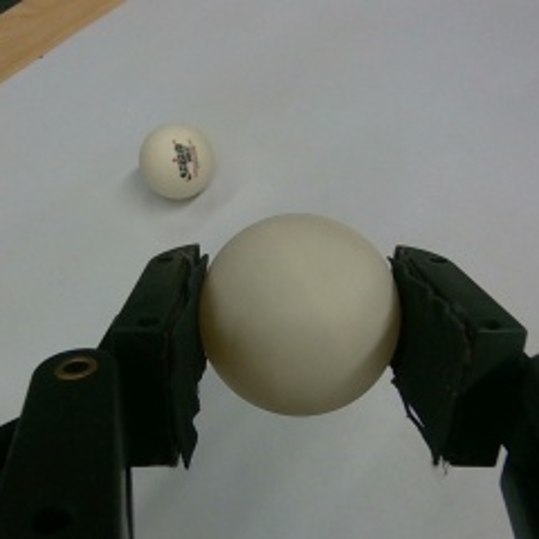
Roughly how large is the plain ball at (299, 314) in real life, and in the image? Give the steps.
Real size ≈ 3.9 cm
Edge pixels: (299, 214), (299, 414)
Apparent size = 414 − 214 = 200 px
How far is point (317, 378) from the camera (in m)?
0.085
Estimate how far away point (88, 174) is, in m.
0.290
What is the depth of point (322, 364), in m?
0.085
